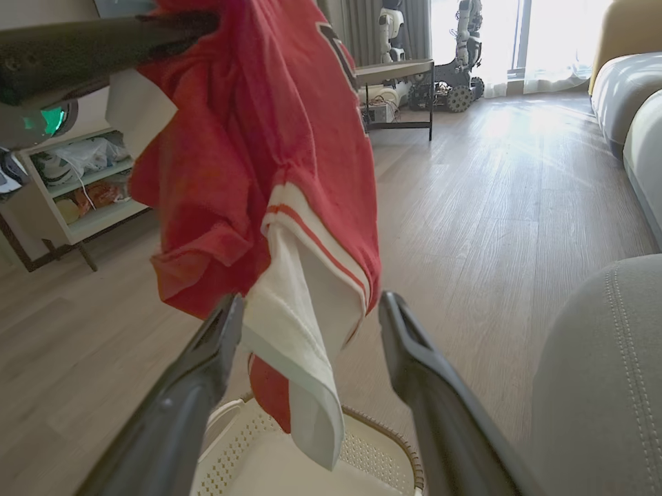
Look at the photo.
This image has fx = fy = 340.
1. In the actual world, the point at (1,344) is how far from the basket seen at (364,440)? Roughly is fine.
About 120 centimeters.
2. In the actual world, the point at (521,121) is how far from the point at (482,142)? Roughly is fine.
About 52 centimeters.
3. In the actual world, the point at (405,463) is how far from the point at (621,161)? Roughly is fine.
About 166 centimeters.
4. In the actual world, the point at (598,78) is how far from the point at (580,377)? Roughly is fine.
About 254 centimeters.
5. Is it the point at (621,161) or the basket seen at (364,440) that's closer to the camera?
The basket seen at (364,440).
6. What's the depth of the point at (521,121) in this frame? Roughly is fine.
About 233 centimeters.
